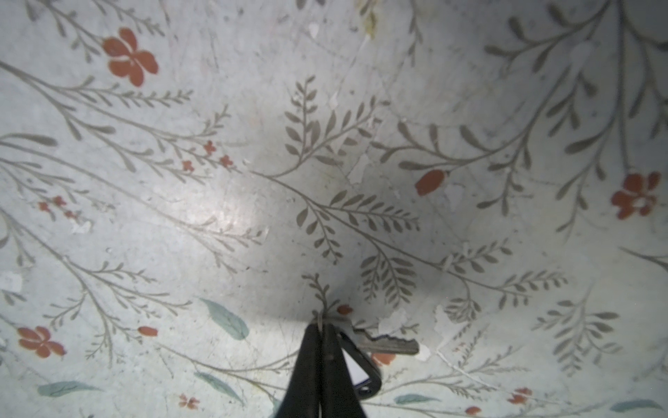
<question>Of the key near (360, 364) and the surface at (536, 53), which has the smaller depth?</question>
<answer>The surface at (536, 53)</answer>
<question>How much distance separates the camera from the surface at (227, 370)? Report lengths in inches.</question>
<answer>About 4 in</answer>
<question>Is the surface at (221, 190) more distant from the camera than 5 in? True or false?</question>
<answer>False</answer>
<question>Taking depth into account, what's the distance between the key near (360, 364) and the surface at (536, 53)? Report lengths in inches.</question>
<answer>About 5 in</answer>
